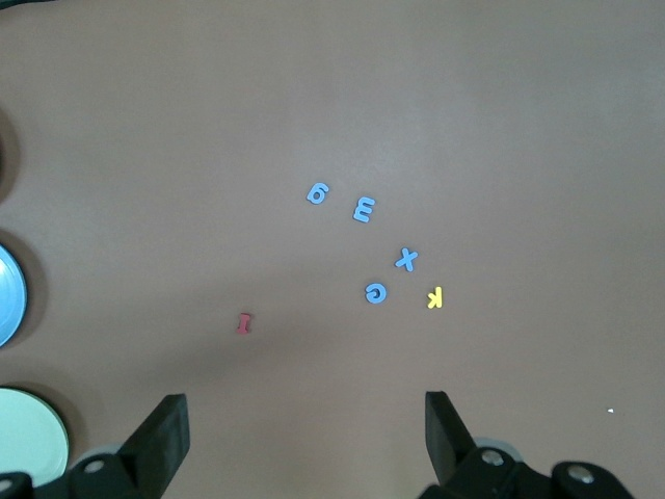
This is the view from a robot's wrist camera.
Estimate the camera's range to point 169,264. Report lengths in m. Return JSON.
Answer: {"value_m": 0.621}
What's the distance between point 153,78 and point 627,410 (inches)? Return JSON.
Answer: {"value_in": 36.5}
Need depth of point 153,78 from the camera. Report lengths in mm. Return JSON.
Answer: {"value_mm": 590}
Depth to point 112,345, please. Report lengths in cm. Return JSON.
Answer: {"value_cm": 63.2}
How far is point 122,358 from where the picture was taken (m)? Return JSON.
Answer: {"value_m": 0.635}
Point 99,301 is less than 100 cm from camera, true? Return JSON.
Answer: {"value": true}
